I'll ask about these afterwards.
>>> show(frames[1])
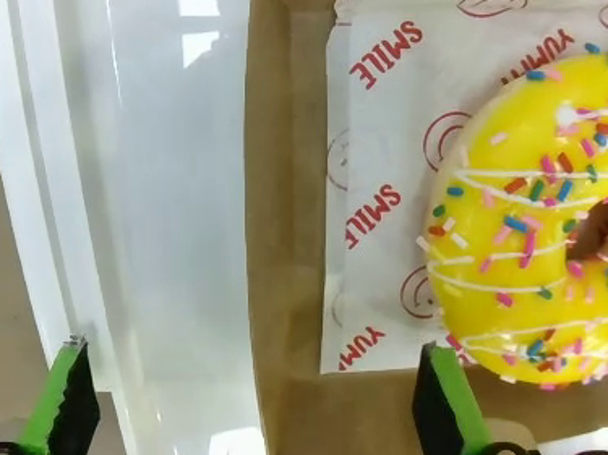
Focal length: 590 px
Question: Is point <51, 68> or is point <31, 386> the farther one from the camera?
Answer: Checking point <51, 68> against point <31, 386>, the farther from the camera turns out to be point <31, 386>.

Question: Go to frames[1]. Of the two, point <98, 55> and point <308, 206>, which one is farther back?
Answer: Of point <98, 55> and point <308, 206>, the one with the larger depth is point <308, 206>.

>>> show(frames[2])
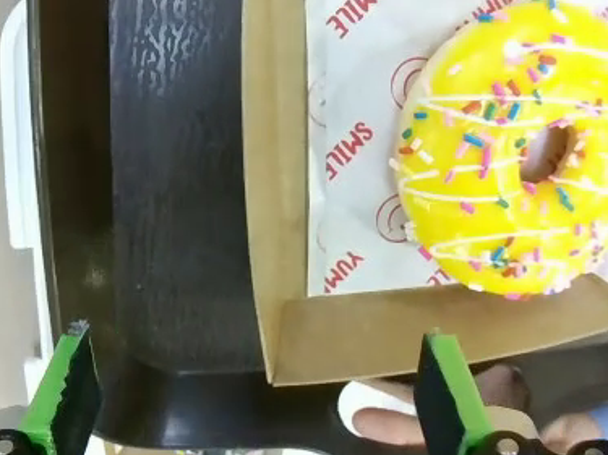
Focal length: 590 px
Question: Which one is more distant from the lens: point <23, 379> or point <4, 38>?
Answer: Of point <23, 379> and point <4, 38>, the more distant from the viewpoint is point <23, 379>.

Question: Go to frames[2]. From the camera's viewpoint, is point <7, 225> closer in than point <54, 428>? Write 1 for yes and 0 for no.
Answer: 0

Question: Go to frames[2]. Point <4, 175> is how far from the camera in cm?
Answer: The camera is separated from point <4, 175> by 37.9 centimetres.

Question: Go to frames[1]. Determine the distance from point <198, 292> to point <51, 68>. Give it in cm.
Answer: Point <51, 68> lies at a distance from point <198, 292> of about 7.6 centimetres.

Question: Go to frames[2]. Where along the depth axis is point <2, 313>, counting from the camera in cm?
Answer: Looking through the camera, point <2, 313> is about 42.1 centimetres away.

